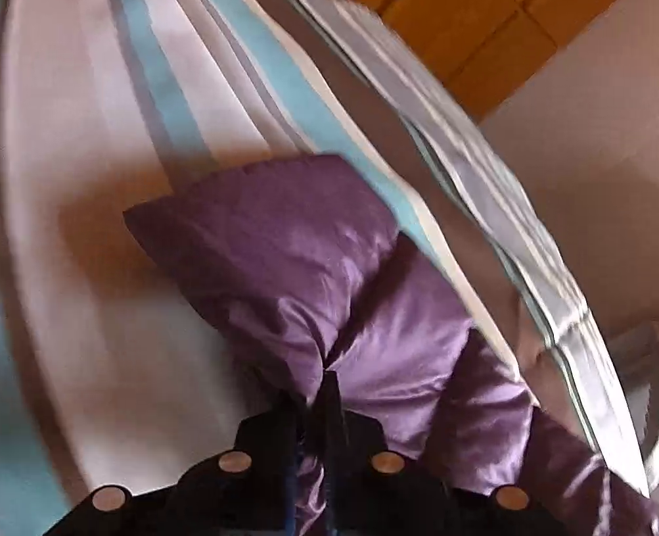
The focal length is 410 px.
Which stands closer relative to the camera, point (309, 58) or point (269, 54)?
point (269, 54)

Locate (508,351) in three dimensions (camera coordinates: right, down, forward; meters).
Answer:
(0.099, 0.045, 0.204)

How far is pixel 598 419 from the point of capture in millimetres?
235

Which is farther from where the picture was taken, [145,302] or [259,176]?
[259,176]

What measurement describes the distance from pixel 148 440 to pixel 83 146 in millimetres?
107

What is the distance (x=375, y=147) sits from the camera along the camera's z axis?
0.236 m

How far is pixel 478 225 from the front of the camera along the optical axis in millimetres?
257

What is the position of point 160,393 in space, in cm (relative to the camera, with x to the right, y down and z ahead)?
(-4.6, 3.4, 10.1)

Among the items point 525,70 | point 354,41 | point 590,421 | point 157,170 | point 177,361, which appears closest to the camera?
point 177,361

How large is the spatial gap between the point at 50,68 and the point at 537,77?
1.415 metres

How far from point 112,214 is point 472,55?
3.459 ft

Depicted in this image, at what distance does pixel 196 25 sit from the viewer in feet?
0.689

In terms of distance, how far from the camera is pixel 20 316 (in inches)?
3.44

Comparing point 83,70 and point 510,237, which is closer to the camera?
point 83,70

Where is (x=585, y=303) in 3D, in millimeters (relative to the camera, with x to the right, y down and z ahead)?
(234, 30, 316)

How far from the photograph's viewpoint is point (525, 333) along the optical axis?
225mm

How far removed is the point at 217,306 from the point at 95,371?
4.1cm

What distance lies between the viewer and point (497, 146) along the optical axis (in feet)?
4.239

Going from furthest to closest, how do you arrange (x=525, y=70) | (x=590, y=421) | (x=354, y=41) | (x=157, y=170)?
(x=525, y=70), (x=354, y=41), (x=590, y=421), (x=157, y=170)

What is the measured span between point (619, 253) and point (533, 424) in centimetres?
117.4

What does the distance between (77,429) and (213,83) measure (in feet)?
0.559

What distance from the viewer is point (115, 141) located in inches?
5.32

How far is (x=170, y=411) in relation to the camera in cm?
10.0
